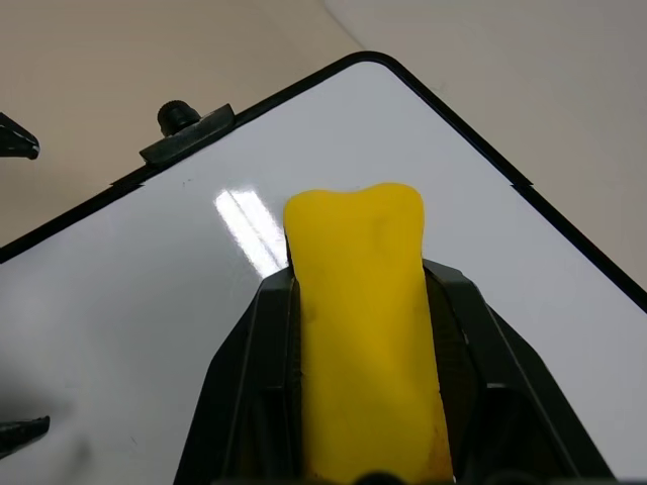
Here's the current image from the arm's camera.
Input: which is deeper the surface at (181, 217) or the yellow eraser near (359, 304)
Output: The surface at (181, 217).
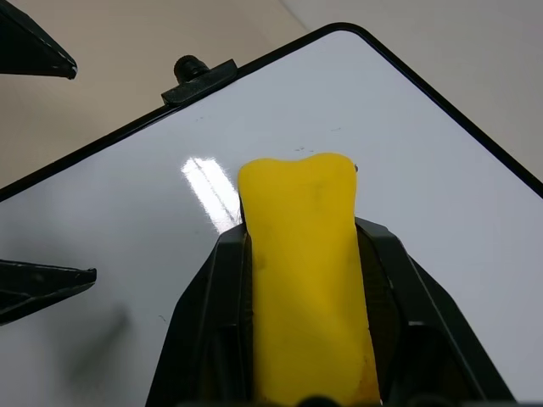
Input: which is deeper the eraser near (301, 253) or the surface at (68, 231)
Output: The surface at (68, 231).
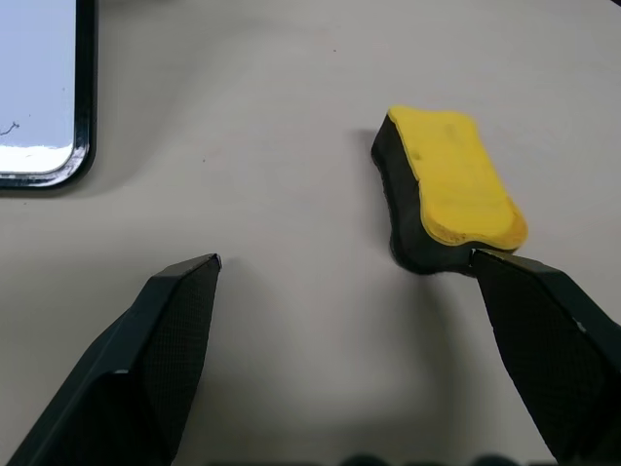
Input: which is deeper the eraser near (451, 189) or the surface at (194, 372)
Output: The eraser near (451, 189).
